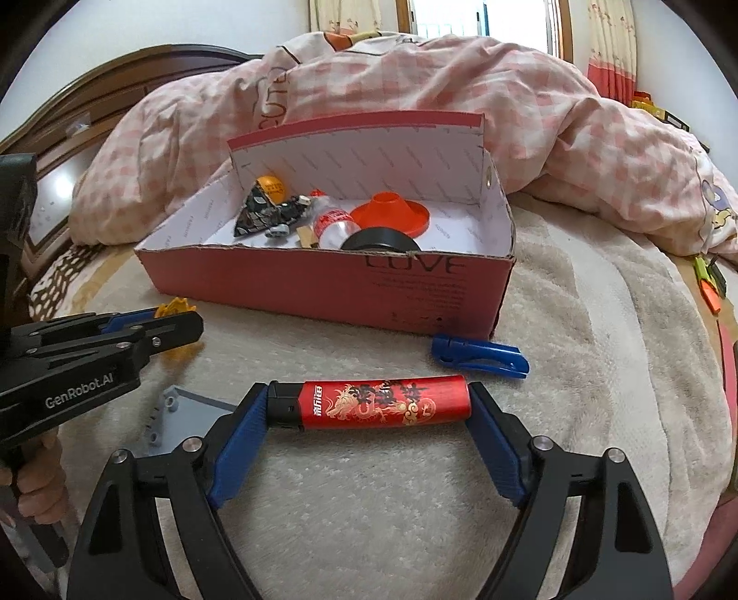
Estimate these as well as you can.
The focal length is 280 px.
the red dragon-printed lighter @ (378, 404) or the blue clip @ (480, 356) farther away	the blue clip
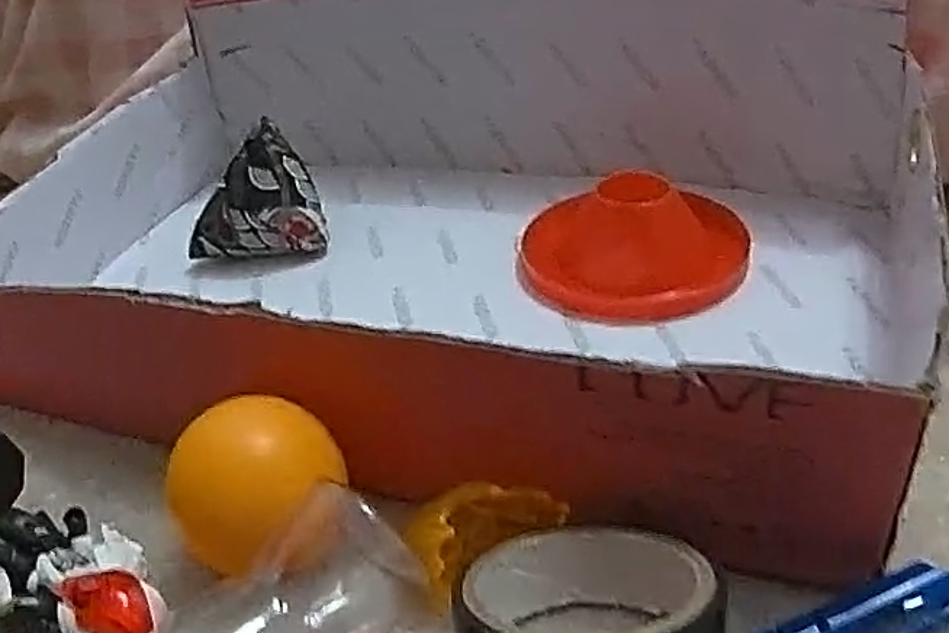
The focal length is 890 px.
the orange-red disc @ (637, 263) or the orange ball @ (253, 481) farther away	the orange-red disc
